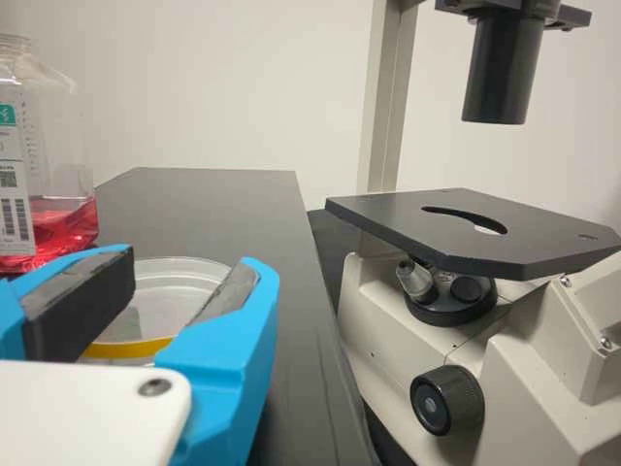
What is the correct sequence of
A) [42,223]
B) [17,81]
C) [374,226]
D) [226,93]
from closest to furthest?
1. [17,81]
2. [42,223]
3. [374,226]
4. [226,93]

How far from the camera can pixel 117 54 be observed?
903mm

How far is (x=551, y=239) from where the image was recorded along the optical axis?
0.308 m

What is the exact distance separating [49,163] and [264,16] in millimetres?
742

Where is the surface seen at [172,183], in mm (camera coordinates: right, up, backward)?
(-177, 62, -542)

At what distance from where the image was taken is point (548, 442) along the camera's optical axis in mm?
250

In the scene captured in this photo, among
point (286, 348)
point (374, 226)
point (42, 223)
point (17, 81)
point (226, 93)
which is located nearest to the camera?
point (286, 348)

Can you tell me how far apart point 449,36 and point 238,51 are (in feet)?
1.430

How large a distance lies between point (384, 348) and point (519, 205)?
0.187 m

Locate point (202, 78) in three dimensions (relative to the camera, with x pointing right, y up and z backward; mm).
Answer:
(-234, 333, -919)

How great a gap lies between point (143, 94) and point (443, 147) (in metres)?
0.664

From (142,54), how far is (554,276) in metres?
0.906

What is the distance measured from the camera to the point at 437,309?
0.343 m

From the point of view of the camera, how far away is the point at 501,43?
30.1 cm

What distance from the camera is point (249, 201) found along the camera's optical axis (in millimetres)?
476

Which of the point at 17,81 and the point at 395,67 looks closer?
the point at 17,81

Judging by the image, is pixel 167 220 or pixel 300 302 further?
pixel 167 220

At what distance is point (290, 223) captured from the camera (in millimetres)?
398

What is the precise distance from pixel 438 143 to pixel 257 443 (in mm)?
871

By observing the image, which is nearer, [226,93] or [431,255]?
[431,255]

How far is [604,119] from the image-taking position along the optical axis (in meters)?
0.677

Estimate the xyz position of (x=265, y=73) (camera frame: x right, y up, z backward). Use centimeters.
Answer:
(-9.8, 34.3, -91.7)

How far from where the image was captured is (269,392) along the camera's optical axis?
17.2cm
